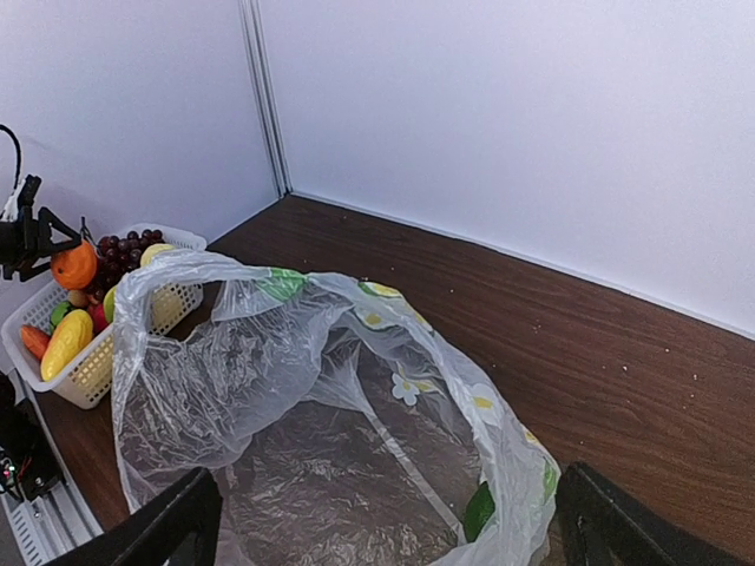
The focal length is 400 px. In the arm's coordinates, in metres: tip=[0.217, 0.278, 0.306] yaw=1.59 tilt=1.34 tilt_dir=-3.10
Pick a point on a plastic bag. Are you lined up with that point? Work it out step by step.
Plastic bag: at (347, 430)
Going straight down, the gripper lands: below the image
Offset right in the image ≈ -0.072 m
Offset up in the image ≈ 0.201 m
Image right, in the arm's axes = (cos(yaw), sin(yaw)) = (cos(1.59), sin(1.59)) = (-0.019, 1.000)
Image up, in the arm's axes = (-sin(yaw), cos(yaw)) = (-1.000, -0.019)
Move = offset right * image right + offset up * image up = -0.072 * (-0.019, 1.000) + 0.201 * (-1.000, -0.019) = (-0.200, -0.076) m
New position = tip + move = (0.217, 0.278) + (-0.200, -0.076) = (0.017, 0.202) m
Length of the move = sqrt((-0.200)^2 + (-0.076)^2) = 0.214 m
Lined up (within 0.02 m)? 0.214 >= 0.02, so no
